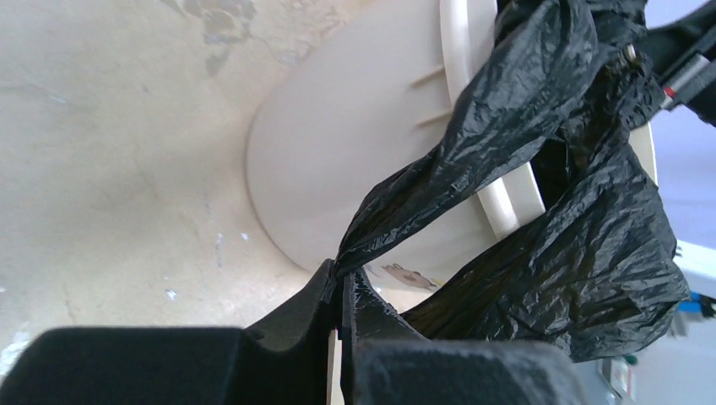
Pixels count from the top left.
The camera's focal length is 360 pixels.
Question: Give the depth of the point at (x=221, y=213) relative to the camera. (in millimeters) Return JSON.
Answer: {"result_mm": 299}

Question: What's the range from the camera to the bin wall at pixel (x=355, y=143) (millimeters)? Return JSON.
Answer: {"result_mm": 187}

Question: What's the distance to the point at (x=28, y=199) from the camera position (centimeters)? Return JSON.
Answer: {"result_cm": 22.2}

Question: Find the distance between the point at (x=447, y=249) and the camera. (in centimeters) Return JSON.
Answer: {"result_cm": 17.7}

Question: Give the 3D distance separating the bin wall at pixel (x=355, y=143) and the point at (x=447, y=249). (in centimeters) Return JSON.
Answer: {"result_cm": 7.1}

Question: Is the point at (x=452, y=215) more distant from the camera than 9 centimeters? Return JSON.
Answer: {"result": true}

